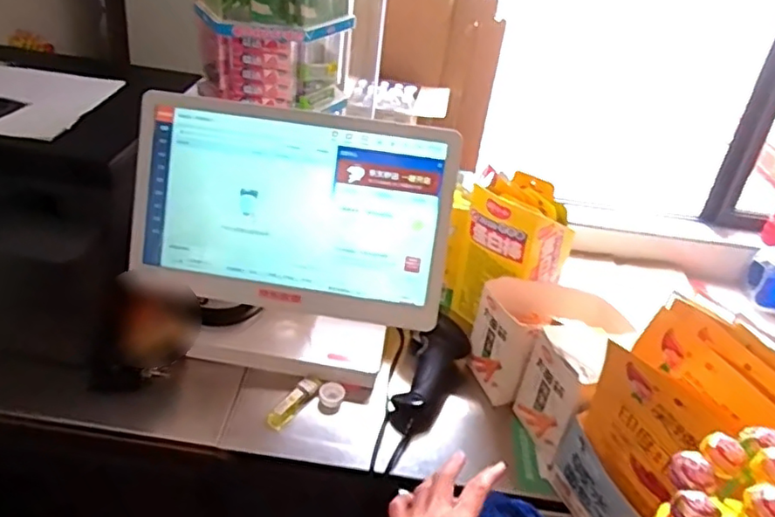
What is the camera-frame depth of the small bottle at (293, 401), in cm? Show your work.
Opposite edges: (316, 379), (269, 427)
Physical size parallel to the image plane ~ 8.0 cm
Apparent size = sqrt((316 - 269)**2 + (427 - 379)**2) = 67 px
Focal length ~ 600 px
Depth = focal length * physical size / apparent size = 600 * 8.0 / 67 = 71.6 cm
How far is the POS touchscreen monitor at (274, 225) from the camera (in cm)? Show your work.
Opposite edges: (135, 189), (448, 232)
Physical size parallel to the image plane ~ 35.4 cm
Apparent size = sqrt((448 - 135)**2 + (232 - 189)**2) = 316 px
Depth = focal length * physical size / apparent size = 600 * 35.4 / 316 = 67.2 cm
